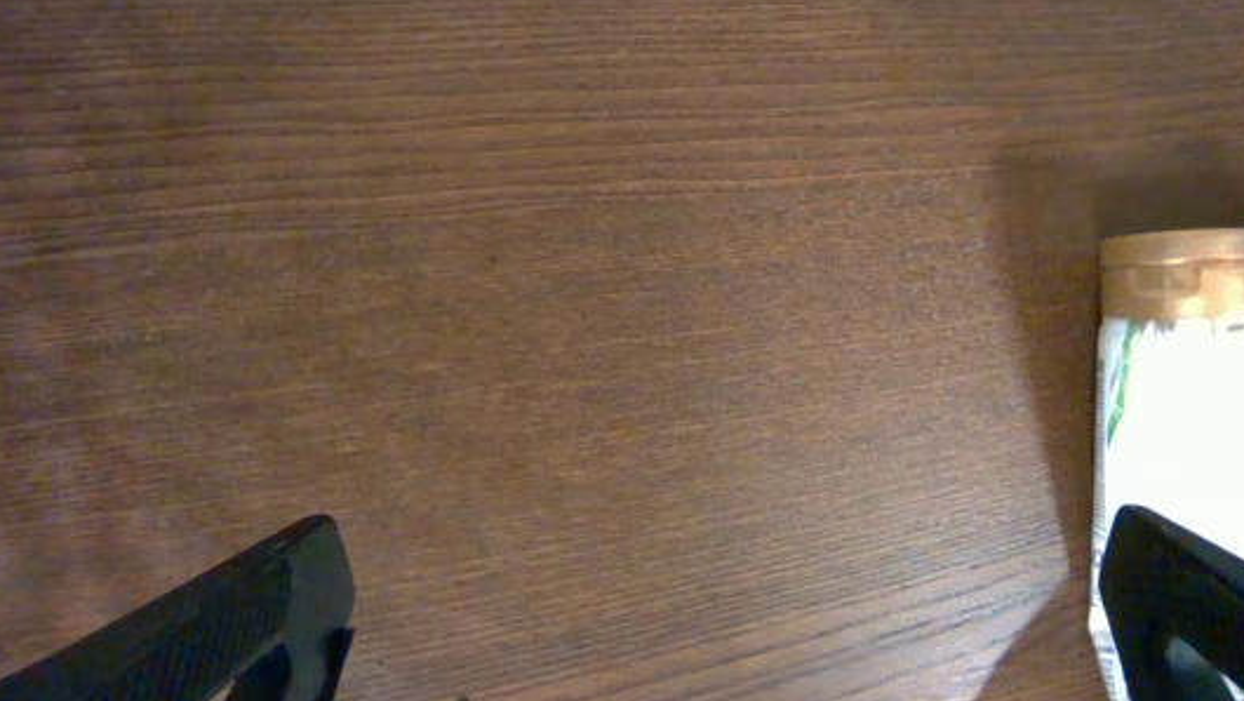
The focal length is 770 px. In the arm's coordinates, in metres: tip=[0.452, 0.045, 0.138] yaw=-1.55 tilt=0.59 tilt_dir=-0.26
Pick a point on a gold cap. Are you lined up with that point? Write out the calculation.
Gold cap: at (1186, 271)
Going straight down, the gripper lands at: (641, 439)
Error right in the picture: about 0.165 m
Error up in the picture: about 0.054 m
Picture right, in the arm's axes = (cos(yaw), sin(yaw)) = (cos(-1.55), sin(-1.55)) = (0.021, -1.000)
Picture up, in the arm's axes = (-sin(yaw), cos(yaw)) = (1.000, 0.021)
Move = error right * picture right + error up * picture up = 0.165 * (0.021, -1.000) + 0.054 * (1.000, 0.021) = (0.057, -0.164) m
Goal = tip + move = (0.452, 0.045) + (0.057, -0.164) = (0.509, -0.119) m
Length of the move = sqrt(0.057^2 + (-0.164)^2) = 0.174 m
Lined up (within 0.02 m)? 0.174 >= 0.02, so no
